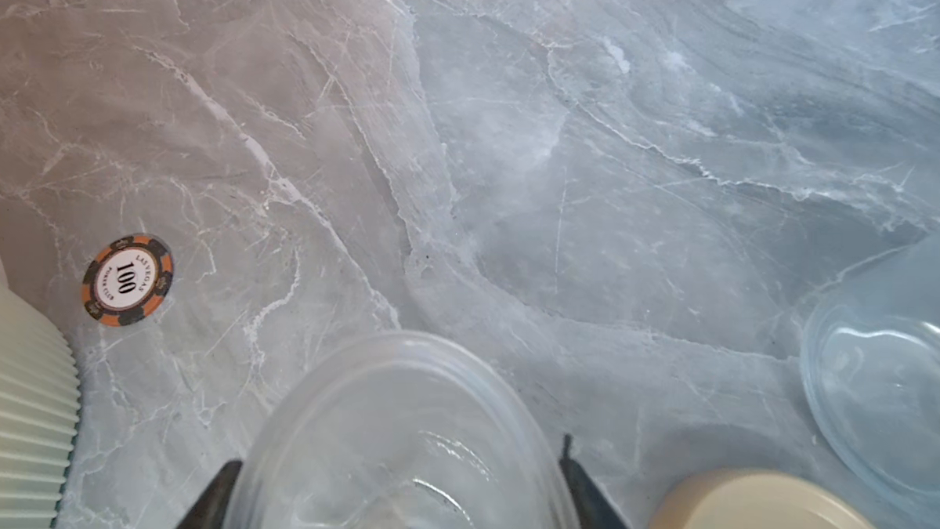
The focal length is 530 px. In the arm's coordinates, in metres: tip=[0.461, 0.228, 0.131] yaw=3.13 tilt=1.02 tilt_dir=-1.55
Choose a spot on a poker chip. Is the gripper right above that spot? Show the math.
Poker chip: at (127, 277)
Spot straight below the gripper: (418, 516)
Error right in the picture ≈ -0.133 m
Error up in the picture ≈ 0.087 m
Picture right, in the arm's axes = (cos(yaw), sin(yaw)) = (cos(3.13), sin(3.13)) = (-1.000, 0.012)
Picture up, in the arm's axes = (-sin(yaw), cos(yaw)) = (-0.012, -1.000)
Move = error right · picture right + error up · picture up = -0.133 · (-1.000, 0.012) + 0.087 · (-0.012, -1.000) = (0.132, -0.089) m
Goal = tip + move = (0.461, 0.228) + (0.132, -0.089) = (0.593, 0.139) m
Length of the move = √(0.132² + (-0.089)²) = 0.159 m
Lined up (within 0.02 m)? 0.159 ≥ 0.02, so no
